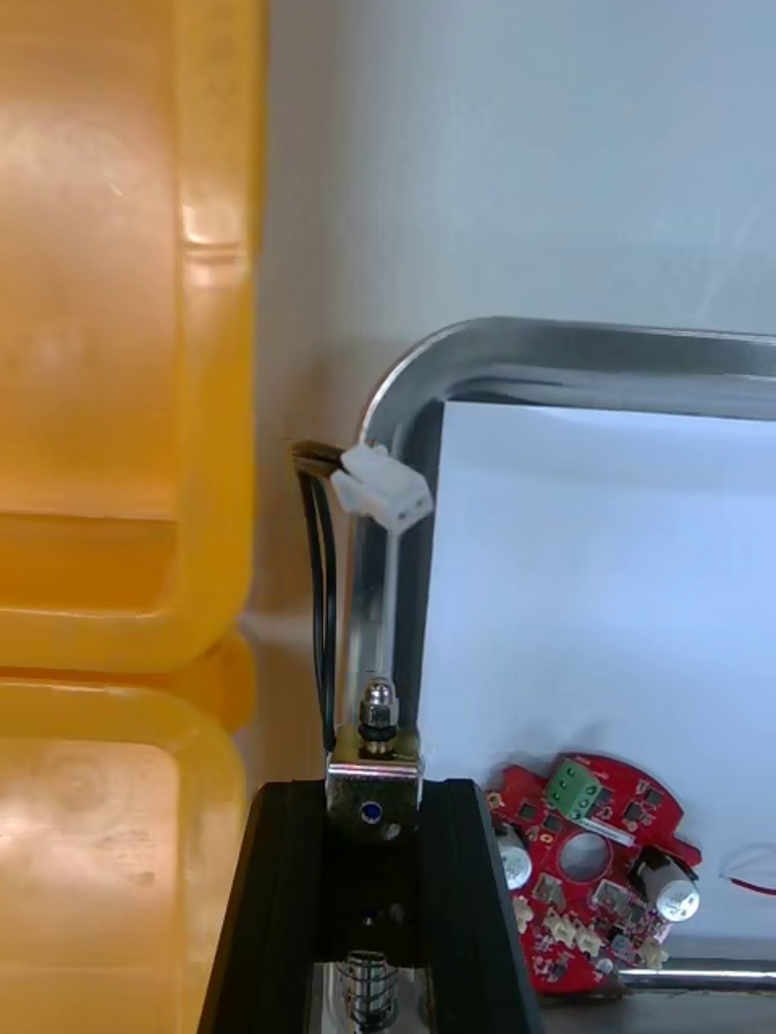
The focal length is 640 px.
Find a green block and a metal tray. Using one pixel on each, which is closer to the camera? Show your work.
Green block: pixel (569, 787), depth ≈ 21.7 cm
Metal tray: pixel (388, 590), depth ≈ 18.5 cm
Depths: 18.5 < 21.7
Answer: metal tray
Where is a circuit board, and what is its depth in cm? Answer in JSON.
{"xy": [566, 934], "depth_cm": 22.9}
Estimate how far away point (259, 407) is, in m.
0.201
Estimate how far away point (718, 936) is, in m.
0.247
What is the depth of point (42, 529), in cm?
19.8
